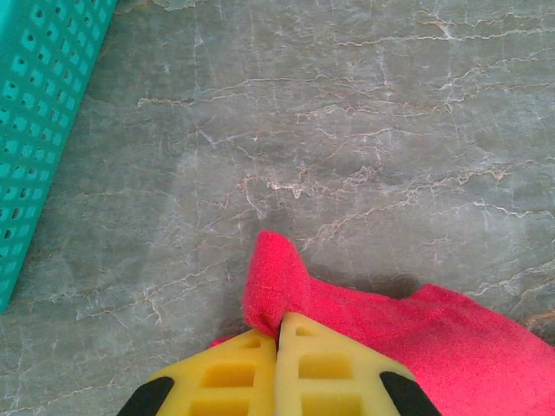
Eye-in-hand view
Query: farther from camera: the surface at (440, 356) or the surface at (342, 198)?
Result: surface at (342, 198)
Query: So how far away from us is the surface at (226, 337) in this picture? Answer in cm. Leave out the unit.
Result: 20
Query: Which is the more distant of the surface at (545, 143) and the surface at (244, 380)?
Result: surface at (545, 143)
Query: What is the distance between the camera and the surface at (148, 99)? Answer in cm. Leave out the unit.
Result: 21
Query: Checking: how far is the surface at (343, 260) from my camera right now? Answer in cm. Leave out the unit.
Result: 21
Query: How far is the surface at (343, 260) located from the surface at (342, 198)? Answer in cm. Leave out the unit.
Result: 4
